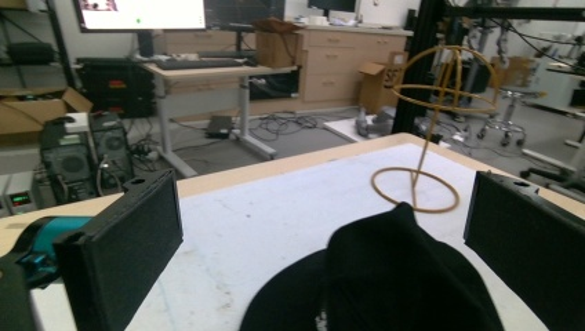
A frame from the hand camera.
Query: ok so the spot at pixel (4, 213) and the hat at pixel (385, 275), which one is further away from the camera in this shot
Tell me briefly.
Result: The spot at pixel (4, 213) is further.
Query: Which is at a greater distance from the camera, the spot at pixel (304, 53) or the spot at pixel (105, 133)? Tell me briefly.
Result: The spot at pixel (304, 53).
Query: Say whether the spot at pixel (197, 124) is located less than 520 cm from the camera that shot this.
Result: Yep.
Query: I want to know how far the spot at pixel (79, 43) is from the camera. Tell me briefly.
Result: Somewhere near 257 cm.
